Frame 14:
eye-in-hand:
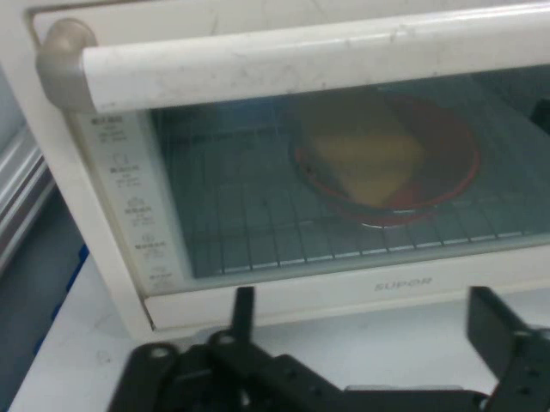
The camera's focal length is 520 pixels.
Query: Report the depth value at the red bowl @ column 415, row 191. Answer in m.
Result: roughly 0.408 m
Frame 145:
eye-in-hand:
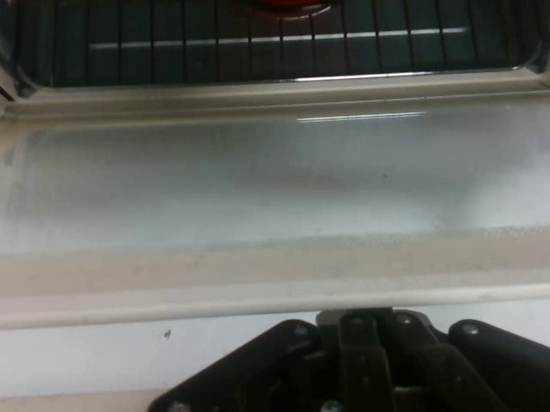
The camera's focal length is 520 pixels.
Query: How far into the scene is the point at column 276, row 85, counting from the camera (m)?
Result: roughly 0.356 m
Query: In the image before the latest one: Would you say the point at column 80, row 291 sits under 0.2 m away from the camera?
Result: no
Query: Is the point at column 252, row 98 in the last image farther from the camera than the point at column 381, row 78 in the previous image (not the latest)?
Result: yes
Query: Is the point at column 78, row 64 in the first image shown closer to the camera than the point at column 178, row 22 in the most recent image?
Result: yes
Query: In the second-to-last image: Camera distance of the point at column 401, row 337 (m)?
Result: roughly 0.437 m
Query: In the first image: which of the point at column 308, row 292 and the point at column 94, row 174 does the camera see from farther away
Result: the point at column 308, row 292
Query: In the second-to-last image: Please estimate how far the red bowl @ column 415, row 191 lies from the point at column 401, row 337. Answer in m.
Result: roughly 0.126 m
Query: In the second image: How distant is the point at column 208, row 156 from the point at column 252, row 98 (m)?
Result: roughly 0.070 m
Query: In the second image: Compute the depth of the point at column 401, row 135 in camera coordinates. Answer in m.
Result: roughly 0.420 m
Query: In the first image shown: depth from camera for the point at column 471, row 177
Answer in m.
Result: roughly 0.413 m
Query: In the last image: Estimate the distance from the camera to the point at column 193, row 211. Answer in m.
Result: roughly 0.399 m
